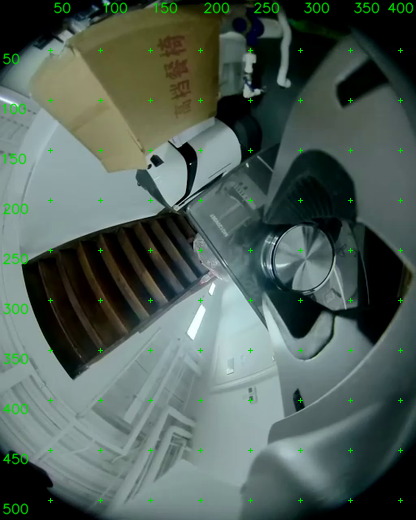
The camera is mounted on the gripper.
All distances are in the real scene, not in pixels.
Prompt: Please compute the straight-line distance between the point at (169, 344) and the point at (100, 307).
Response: approximately 1.11 meters

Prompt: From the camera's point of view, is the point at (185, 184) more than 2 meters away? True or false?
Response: false

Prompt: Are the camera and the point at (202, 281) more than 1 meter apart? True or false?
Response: true

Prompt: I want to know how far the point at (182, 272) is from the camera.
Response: approximately 1.80 meters

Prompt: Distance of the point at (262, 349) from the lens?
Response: approximately 1.45 meters

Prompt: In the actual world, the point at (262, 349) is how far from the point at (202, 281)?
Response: approximately 1.36 meters

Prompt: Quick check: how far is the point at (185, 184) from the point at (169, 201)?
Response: approximately 0.21 meters

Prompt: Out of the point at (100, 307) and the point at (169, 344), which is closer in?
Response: the point at (100, 307)

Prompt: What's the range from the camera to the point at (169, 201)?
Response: approximately 0.99 meters

